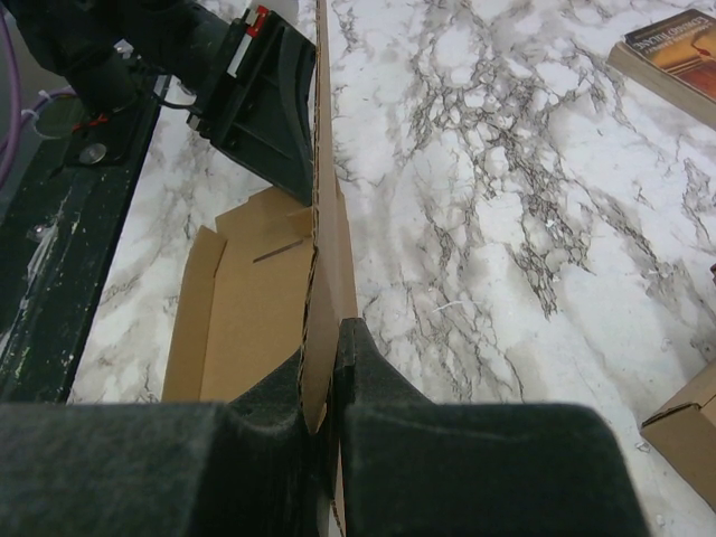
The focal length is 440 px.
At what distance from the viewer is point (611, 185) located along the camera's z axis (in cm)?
39.5

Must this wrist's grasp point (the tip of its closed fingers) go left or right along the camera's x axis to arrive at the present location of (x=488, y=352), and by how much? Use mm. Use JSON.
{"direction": "right", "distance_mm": 102}

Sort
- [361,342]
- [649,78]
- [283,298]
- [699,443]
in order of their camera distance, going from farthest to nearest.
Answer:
[649,78], [283,298], [699,443], [361,342]

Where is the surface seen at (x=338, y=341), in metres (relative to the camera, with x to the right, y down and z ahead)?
(-0.006, 0.019, 0.118)

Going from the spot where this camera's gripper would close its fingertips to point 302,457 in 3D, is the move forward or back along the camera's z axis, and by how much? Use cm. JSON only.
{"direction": "back", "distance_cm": 10.0}

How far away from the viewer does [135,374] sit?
34.6 cm

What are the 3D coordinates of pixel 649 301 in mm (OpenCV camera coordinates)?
(222, 24, 335)

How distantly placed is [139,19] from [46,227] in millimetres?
235

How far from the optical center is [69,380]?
350 millimetres

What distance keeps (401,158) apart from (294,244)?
15.0cm

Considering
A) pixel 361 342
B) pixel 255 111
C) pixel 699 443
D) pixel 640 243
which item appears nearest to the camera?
pixel 361 342

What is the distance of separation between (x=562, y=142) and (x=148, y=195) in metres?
0.42

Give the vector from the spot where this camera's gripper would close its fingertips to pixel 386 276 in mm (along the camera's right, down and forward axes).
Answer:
(29, -13, 220)

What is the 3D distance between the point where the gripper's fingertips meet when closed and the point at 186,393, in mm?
211

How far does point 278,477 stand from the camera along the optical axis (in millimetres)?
51

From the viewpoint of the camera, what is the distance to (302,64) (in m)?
0.32

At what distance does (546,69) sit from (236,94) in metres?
0.36

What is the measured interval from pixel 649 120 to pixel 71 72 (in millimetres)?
587

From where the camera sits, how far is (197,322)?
1.128ft

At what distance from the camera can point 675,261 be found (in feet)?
1.15

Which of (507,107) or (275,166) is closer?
(275,166)

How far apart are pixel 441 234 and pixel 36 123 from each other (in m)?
0.50

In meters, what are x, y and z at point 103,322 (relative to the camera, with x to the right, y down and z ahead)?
(-0.219, 0.045, 0.373)

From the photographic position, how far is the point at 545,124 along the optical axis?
1.446 ft

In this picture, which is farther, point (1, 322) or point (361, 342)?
point (1, 322)

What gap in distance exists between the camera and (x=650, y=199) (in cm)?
38.3

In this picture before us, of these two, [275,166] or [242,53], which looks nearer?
[242,53]
